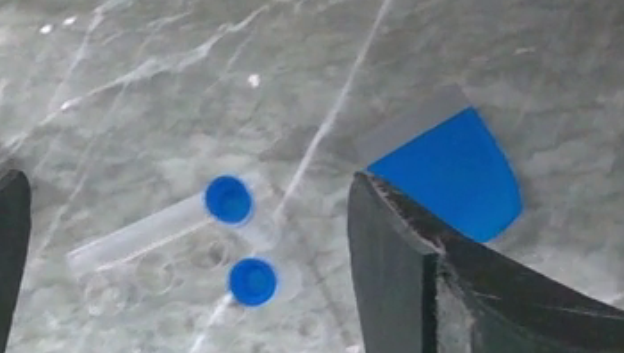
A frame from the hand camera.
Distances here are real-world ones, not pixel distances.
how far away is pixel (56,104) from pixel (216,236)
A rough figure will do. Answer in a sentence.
Going straight from pixel (216,236) to pixel (56,104) covers 0.09 metres.

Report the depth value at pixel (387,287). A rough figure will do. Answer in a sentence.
From the lens, pixel (387,287) is about 0.12 metres away.

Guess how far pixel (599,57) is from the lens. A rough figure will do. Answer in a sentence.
Along the camera's viewing axis, pixel (599,57) is 0.30 metres out.

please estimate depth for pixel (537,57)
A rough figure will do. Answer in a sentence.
Measured from the camera, pixel (537,57) is 0.30 metres away.

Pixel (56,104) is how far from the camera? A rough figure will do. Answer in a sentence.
Pixel (56,104) appears at a camera distance of 0.31 metres.

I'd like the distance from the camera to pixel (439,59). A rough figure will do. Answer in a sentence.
The estimated depth of pixel (439,59) from the camera is 0.30 metres.

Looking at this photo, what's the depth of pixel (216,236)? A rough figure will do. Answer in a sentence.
Pixel (216,236) sits 0.30 metres from the camera.

